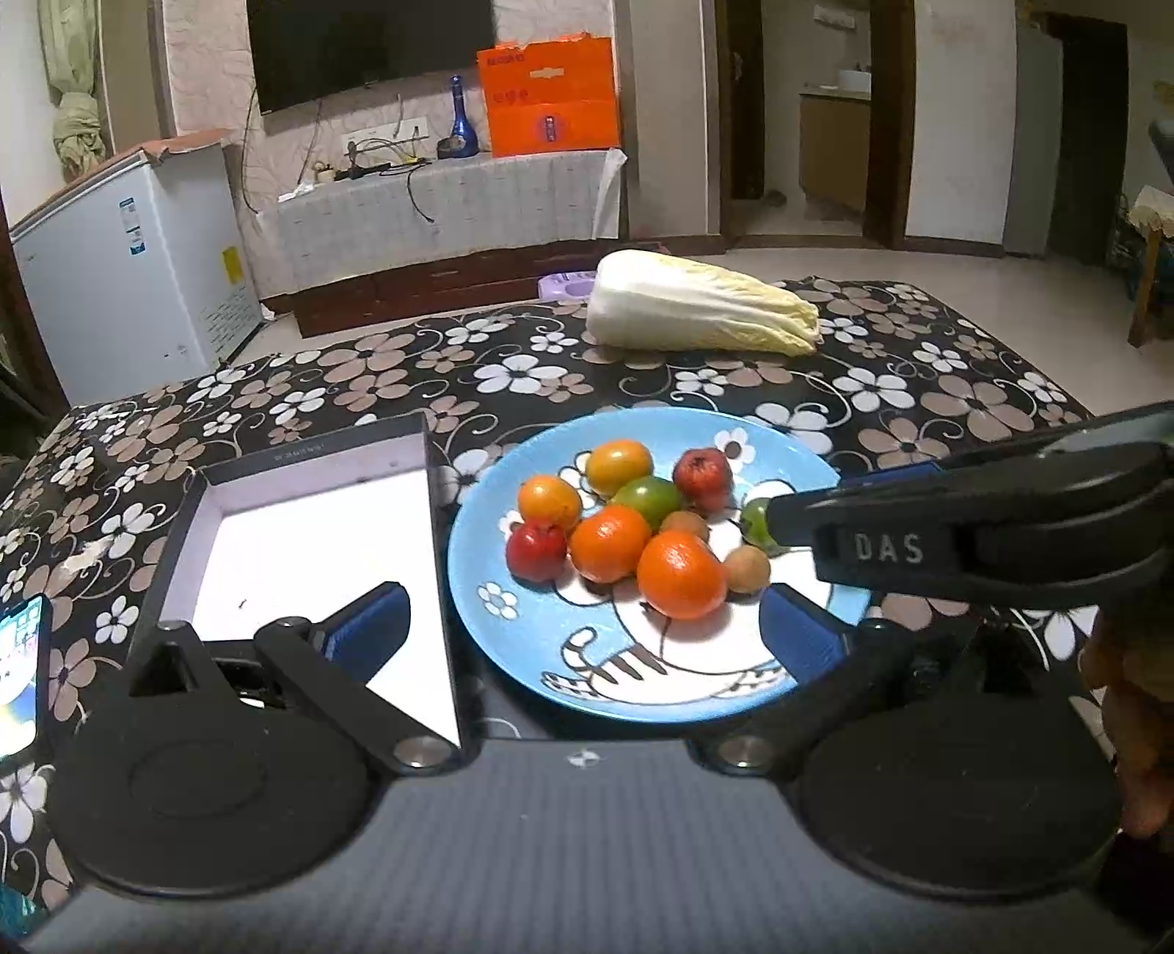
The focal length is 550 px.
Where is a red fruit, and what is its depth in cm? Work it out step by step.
Pixel: (536, 551)
Edge pixels: (505, 549), (566, 557)
Apparent span = √((566 - 505)² + (557 - 549)²) = 62 px
True span ≈ 3.0 cm
Depth = focal length · true span / apparent span = 550 · 3.0 / 62 = 26.6 cm
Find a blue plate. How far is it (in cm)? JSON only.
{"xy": [588, 650], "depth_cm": 24.0}
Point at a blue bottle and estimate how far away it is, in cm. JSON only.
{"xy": [462, 147], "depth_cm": 169.2}
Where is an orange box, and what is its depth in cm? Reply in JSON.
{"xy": [548, 94], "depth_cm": 141.7}
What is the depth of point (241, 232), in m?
1.808
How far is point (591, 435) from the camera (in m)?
0.336
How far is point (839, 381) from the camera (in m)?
0.424
